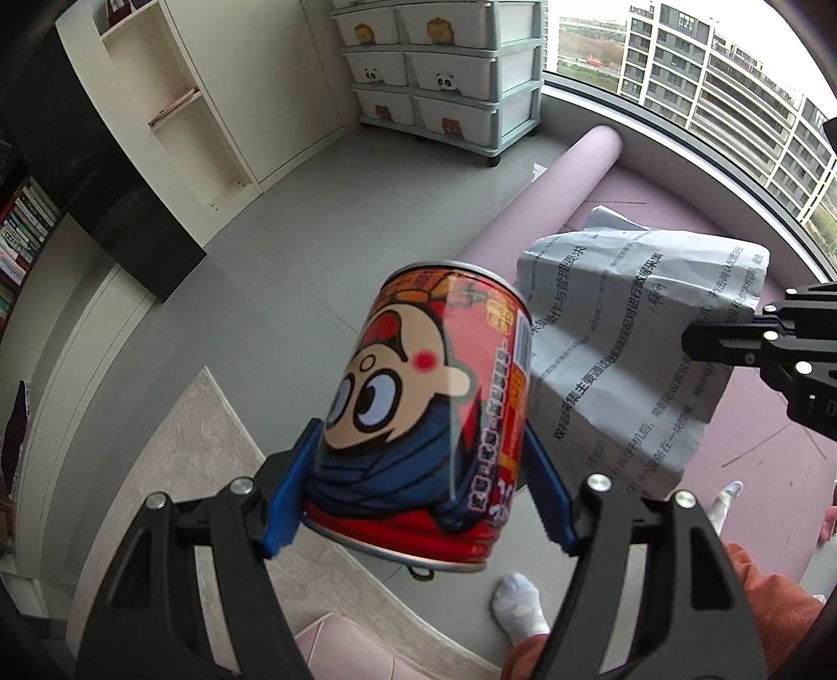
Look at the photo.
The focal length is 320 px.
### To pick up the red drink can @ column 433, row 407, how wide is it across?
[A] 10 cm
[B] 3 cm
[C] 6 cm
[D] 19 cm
C

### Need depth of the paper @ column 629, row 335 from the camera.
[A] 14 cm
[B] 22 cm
A

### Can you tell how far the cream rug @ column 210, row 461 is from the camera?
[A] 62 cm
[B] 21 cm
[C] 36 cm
A

